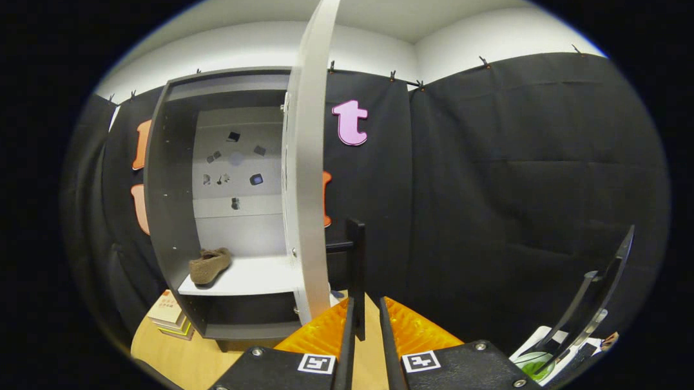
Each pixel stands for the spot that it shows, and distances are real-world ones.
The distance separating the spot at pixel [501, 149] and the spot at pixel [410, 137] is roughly 543 mm.
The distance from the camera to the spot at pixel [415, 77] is 1124 mm.
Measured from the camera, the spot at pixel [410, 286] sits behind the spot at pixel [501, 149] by 468 mm.
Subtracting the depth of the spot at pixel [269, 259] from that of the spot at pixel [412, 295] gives 430 mm.
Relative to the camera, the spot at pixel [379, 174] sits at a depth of 1059 mm.
